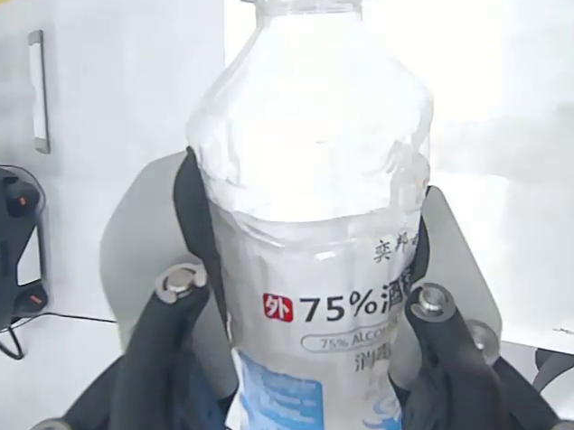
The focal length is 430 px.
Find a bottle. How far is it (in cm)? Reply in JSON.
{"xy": [310, 137], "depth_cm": 8.8}
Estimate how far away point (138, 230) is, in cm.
10.4
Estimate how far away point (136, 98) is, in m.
1.445
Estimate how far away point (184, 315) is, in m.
0.088
